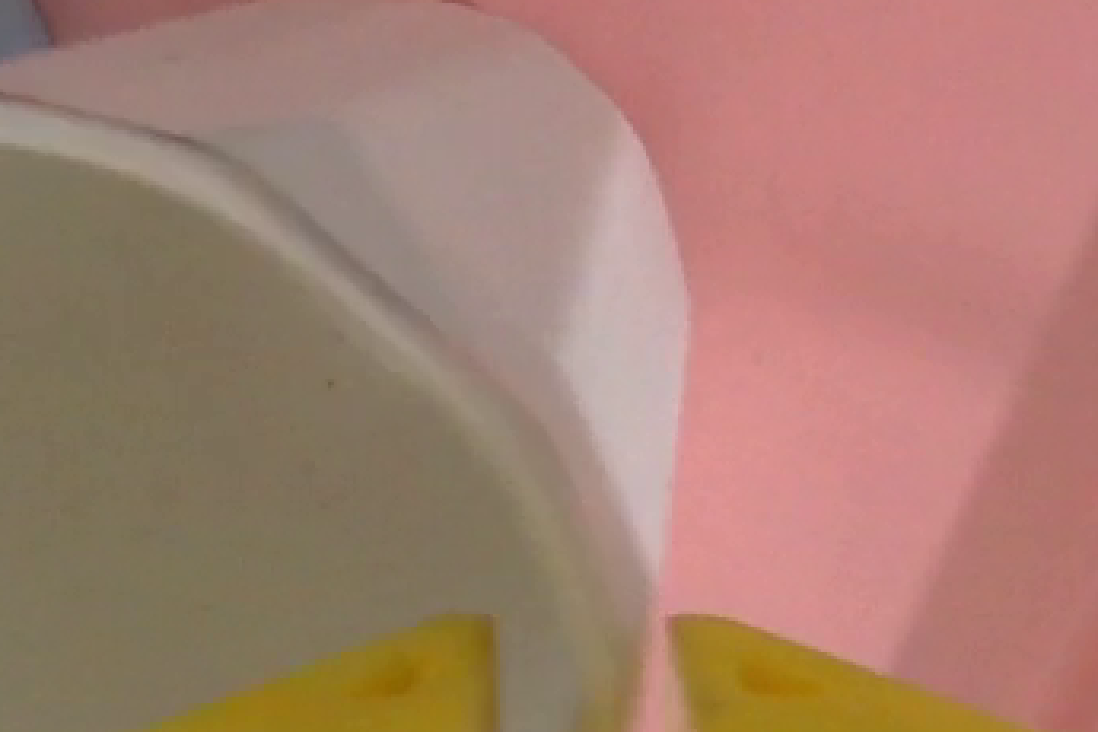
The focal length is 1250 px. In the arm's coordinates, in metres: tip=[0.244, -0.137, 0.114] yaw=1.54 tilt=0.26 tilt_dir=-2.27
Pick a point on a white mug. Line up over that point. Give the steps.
White mug: pixel (189, 412)
Spot straight below the gripper: (587, 677)
Offset right in the picture ≈ -0.048 m
Offset up in the picture ≈ 0.004 m
Picture right, in the arm's axes = (cos(yaw), sin(yaw)) = (cos(1.54), sin(1.54)) = (0.031, 1.000)
Picture up, in the arm's axes = (-sin(yaw), cos(yaw)) = (-1.000, 0.031)
Move = offset right × picture right + offset up × picture up = -0.048 × (0.031, 1.000) + 0.004 × (-1.000, 0.031) = (-0.005, -0.048) m
Target = tip + move = (0.244, -0.137) + (-0.005, -0.048) = (0.239, -0.185) m
Length of the move = √((-0.005)² + (-0.048)²) = 0.048 m
Lined up to begin with (within 0.02 m)? 0.048 ≥ 0.02, so no
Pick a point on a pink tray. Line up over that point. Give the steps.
Pink tray: pixel (985, 189)
Spot straight below the gripper: (587, 677)
Offset right in the picture ≈ 0.038 m
Offset up in the picture ≈ 0.012 m
Picture right, in the arm's axes = (cos(yaw), sin(yaw)) = (cos(1.54), sin(1.54)) = (0.031, 1.000)
Picture up, in the arm's axes = (-sin(yaw), cos(yaw)) = (-1.000, 0.031)
Move = offset right × picture right + offset up × picture up = 0.038 × (0.031, 1.000) + 0.012 × (-1.000, 0.031) = (-0.011, 0.038) m
Target = tip + move = (0.244, -0.137) + (-0.011, 0.038) = (0.233, -0.099) m
Length of the move = √((-0.011)² + 0.038²) = 0.040 m
Lined up to begin with (within 0.02 m)? 0.040 ≥ 0.02, so no
